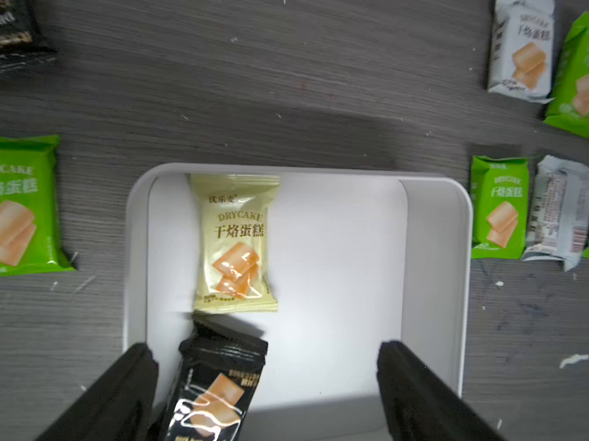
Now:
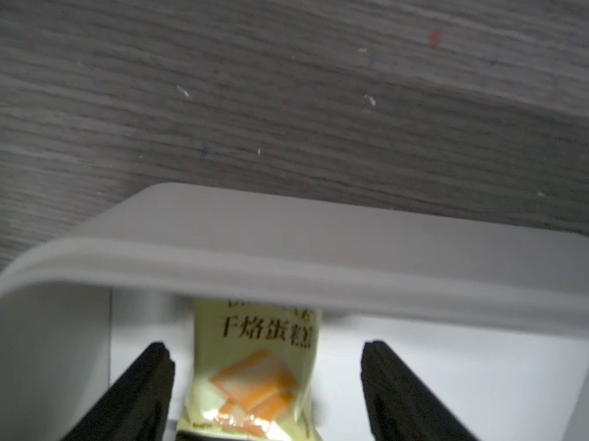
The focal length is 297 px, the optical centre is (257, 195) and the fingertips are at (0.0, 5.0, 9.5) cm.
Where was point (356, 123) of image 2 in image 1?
[273, 127]
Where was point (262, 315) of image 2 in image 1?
[237, 223]
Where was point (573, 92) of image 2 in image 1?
[368, 106]
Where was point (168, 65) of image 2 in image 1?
[176, 104]
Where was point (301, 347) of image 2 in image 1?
[259, 236]
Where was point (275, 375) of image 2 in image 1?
[248, 256]
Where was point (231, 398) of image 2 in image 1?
[225, 275]
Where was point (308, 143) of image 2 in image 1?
[251, 138]
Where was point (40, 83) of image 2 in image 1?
[104, 117]
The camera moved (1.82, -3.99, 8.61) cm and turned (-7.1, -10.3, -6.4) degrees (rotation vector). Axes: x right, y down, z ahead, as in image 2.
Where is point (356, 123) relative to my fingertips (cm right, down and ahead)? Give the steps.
Match in image 1: (273, 127)
Lens distortion: small, but non-square pixels can throw off triangulation
Estimated depth ≈ 9.7 cm
Right of the camera ≈ 3.2 cm
Down from the camera ≈ -2.2 cm
Offset = (right, down, depth) - fingertips = (3.2, -2.2, 9.7) - (0.0, 5.0, 9.5) = (3.2, -7.2, 0.2) cm
If I closed now, would that point be between the fingertips? no
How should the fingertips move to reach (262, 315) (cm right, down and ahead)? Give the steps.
Match in image 1: (237, 223)
Lens distortion: small
Corrected for the turn = (237, 223) rotated by (7.1, 10.3, 6.4) degrees = (290, 187)
Shift in y = 187 - 315 = -128 px
Pixels from centre = 187 - 195 = -8 px
Depth = (focal length × move down - pixels from centre × move ahead) / shift = (297 × (-3.99) - (-8) × 8.61) / (-128) = (-1185.03 - (-68.88)) / (-128) = -1116.15 / (-128) = 8.7 cm
Right of the camera ≈ 0.1 cm
Down from the camera ≈ 3.3 cm
Offset = (right, down, depth) - fingertips = (0.1, 3.3, 8.7) - (0.0, 5.0, 9.5) = (0.1, -1.7, -0.8) cm
If I closed now, would that point be between the fingertips? no
